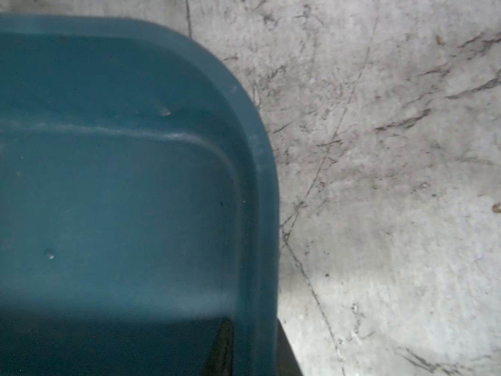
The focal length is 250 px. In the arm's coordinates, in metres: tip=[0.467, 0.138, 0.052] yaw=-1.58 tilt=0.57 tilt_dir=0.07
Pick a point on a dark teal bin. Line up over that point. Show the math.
Dark teal bin: at (112, 247)
Spot straight below the gripper: (255, 304)
Offset right in the image: about -0.077 m
Offset up in the image: about 0.027 m
Image right, in the arm's axes = (cos(yaw), sin(yaw)) = (cos(-1.58), sin(-1.58)) = (-0.009, -1.000)
Image up, in the arm's axes = (-sin(yaw), cos(yaw)) = (1.000, -0.009)
Move = offset right * image right + offset up * image up = -0.077 * (-0.009, -1.000) + 0.027 * (1.000, -0.009) = (0.028, 0.077) m
Target = tip + move = (0.467, 0.138) + (0.028, 0.077) = (0.495, 0.215) m
Distance to move = sqrt(0.028^2 + 0.077^2) = 0.082 m
Lined up to begin with (within 0.02 m)? 0.082 >= 0.02, so no
